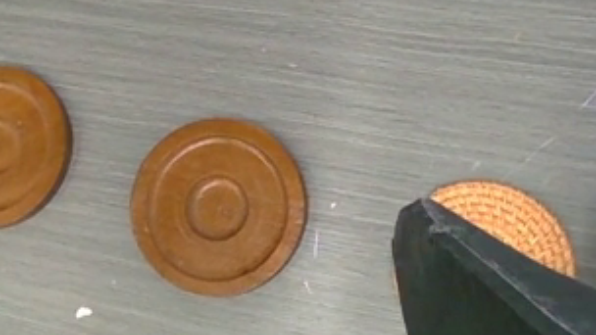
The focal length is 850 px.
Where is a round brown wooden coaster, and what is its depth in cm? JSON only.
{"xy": [218, 204], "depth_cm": 52.5}
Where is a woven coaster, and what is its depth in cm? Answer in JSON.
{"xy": [495, 206], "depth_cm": 48.5}
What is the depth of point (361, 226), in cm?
50.7
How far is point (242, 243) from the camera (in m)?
0.514
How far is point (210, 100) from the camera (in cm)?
54.8
